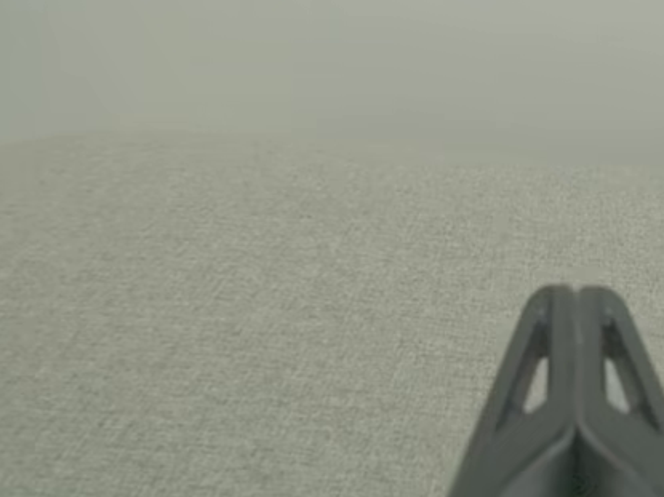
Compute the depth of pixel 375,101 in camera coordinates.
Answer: 0.780 meters
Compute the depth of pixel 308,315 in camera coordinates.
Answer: 0.320 meters
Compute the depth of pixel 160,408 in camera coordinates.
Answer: 0.289 meters
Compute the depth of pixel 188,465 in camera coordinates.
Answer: 0.265 meters
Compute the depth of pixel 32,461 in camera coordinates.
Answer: 0.278 meters
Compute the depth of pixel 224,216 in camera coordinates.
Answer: 0.402 meters
